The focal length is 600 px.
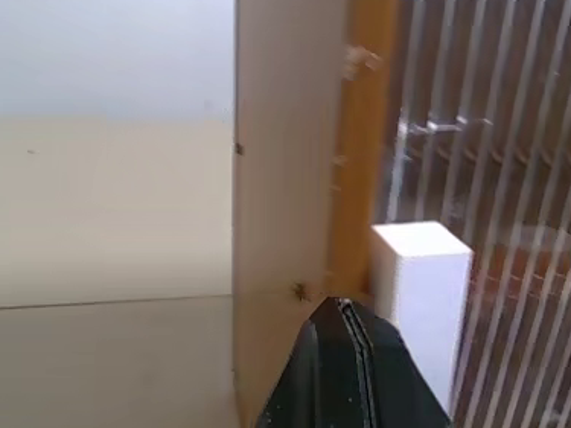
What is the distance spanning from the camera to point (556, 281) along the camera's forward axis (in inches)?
5.41

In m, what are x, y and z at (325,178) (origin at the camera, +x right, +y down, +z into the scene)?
(0.008, -0.007, 0.120)

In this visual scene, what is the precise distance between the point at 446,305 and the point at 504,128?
0.125 ft

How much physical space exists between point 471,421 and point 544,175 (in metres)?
0.066

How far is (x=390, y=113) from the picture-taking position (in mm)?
114

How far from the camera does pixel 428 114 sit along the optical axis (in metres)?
0.117

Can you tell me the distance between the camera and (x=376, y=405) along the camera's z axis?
0.232 ft

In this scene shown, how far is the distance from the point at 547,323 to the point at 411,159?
5.8cm

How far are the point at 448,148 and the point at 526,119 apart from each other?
1.7cm

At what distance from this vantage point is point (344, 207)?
11.6 centimetres

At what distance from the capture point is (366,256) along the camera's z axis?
118 millimetres

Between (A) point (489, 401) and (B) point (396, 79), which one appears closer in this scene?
(B) point (396, 79)

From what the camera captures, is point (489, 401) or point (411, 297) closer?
point (411, 297)

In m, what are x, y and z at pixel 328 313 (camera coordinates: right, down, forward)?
(0.007, 0.016, 0.094)

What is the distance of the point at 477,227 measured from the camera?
12.8 cm

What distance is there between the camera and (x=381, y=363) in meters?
0.079

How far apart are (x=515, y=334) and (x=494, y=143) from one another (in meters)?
0.049

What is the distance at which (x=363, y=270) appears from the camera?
119 millimetres

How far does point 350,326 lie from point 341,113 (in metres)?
0.042

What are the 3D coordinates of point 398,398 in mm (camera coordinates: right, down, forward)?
(14, 23, 73)
